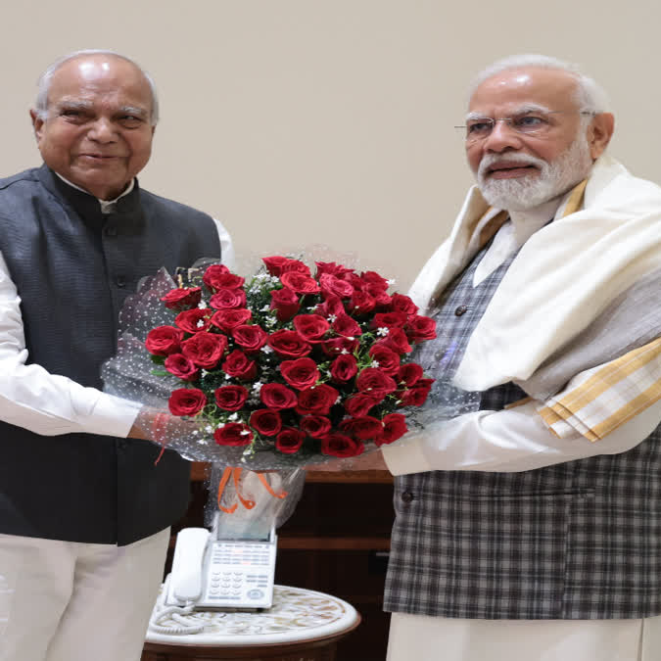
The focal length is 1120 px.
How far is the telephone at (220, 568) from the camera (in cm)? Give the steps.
Opposite edges: (166, 580), (274, 580)
True size across the line of sight ≈ 26.7 cm
Apparent size = 274 − 166 = 108 px
Distance = focal length × true size ÷ apparent size = 1120 × 26.7 ÷ 108 = 276.9 cm
